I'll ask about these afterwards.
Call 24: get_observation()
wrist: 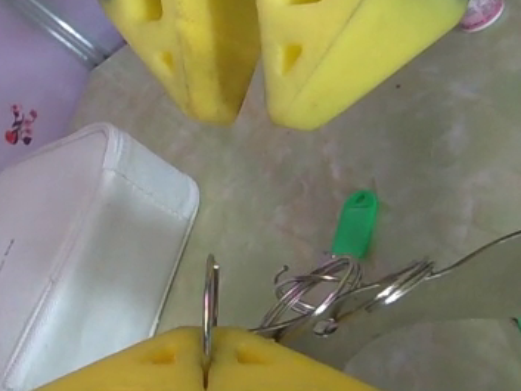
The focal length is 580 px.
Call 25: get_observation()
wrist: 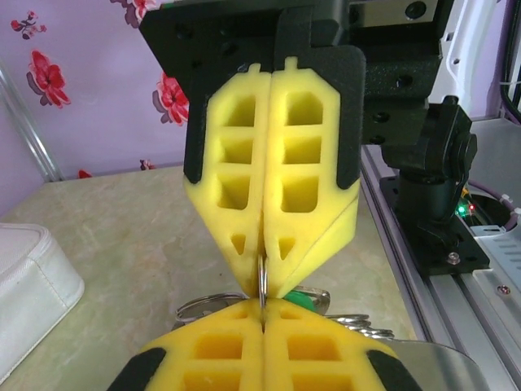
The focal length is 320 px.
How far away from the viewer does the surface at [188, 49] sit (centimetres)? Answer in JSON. {"value_cm": 11.6}
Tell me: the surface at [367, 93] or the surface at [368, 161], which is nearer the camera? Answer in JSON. {"value": "surface at [367, 93]"}
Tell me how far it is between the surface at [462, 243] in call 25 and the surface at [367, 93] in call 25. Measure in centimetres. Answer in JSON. {"value_cm": 30.0}
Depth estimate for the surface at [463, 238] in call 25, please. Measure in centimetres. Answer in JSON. {"value_cm": 35.4}
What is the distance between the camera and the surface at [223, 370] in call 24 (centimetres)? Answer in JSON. {"value_cm": 7.7}
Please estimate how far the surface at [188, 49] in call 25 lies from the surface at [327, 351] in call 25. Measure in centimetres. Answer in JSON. {"value_cm": 10.7}
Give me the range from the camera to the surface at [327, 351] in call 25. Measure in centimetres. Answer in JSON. {"value_cm": 7.1}
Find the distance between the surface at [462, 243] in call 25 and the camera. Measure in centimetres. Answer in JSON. {"value_cm": 34.8}
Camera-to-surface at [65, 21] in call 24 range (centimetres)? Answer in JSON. {"value_cm": 84.7}
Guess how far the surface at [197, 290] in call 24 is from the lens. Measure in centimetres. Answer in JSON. {"value_cm": 40.9}
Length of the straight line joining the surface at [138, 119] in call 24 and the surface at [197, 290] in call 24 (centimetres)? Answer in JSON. {"value_cm": 29.0}
